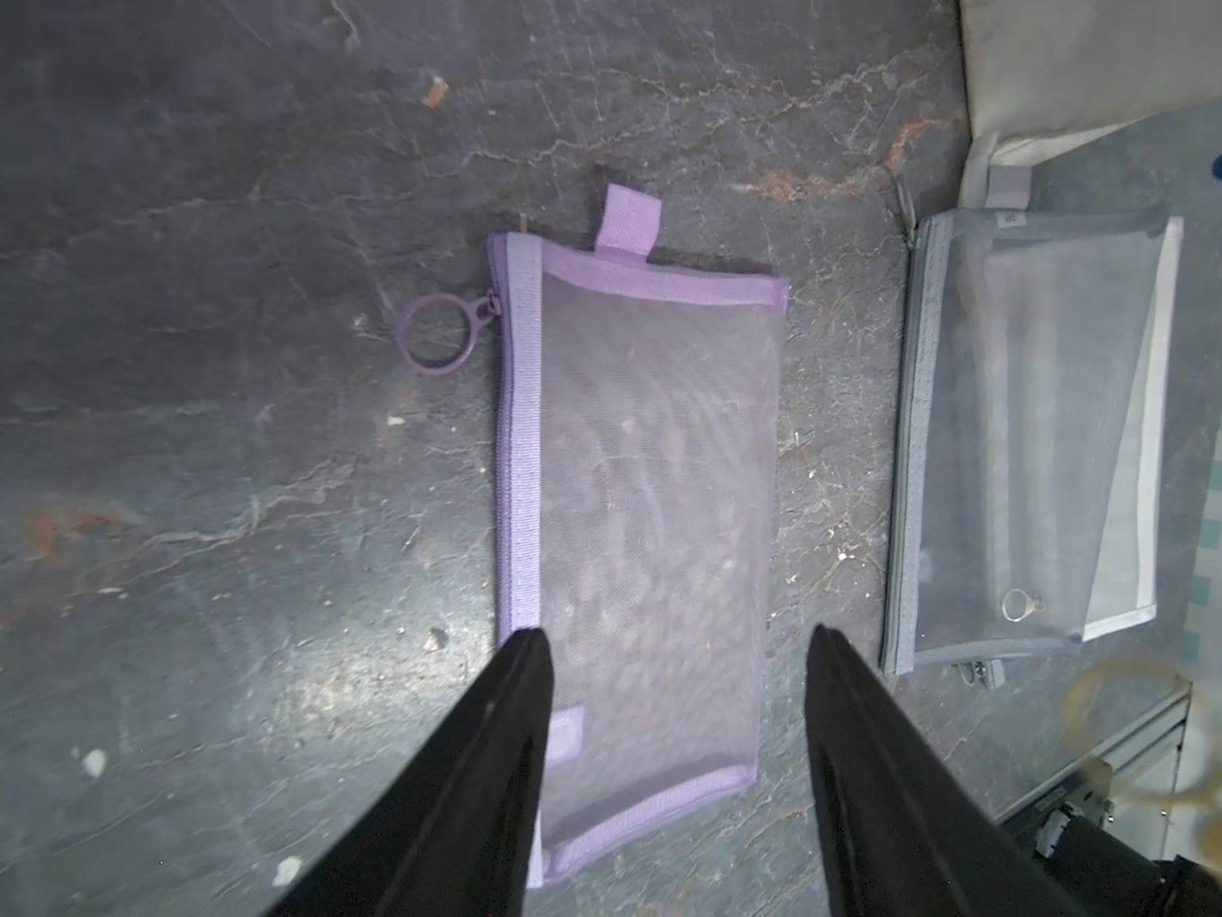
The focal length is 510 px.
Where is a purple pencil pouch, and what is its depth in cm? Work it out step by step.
Pixel: (640, 377)
Edges: (635, 192), (653, 827)
Size in the image = sqrt((653 - 635)**2 + (827 - 192)**2) = 635 px
Real size ~ 24.0 cm
Depth = focal length * real size / size in the image = 510 * 24.0 / 635 = 19.3 cm
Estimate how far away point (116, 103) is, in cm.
11.9
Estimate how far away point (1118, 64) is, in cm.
22.4
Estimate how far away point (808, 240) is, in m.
0.225
